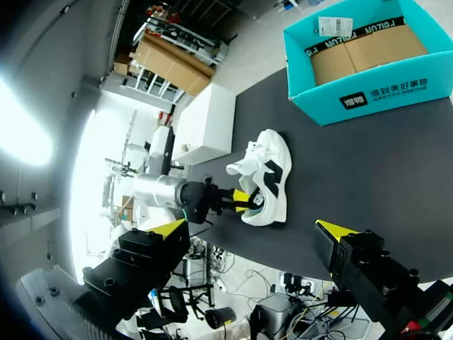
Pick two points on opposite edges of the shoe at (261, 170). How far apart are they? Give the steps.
Actual size ≈ 23.8 cm
Endpoints: (252, 142), (277, 221)
Size in the image = sqrt((277 - 252)^2 + (221 - 142)^2) = 83 px
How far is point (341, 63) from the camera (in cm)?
42.2
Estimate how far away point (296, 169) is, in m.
0.490
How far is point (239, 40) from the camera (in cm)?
286.7
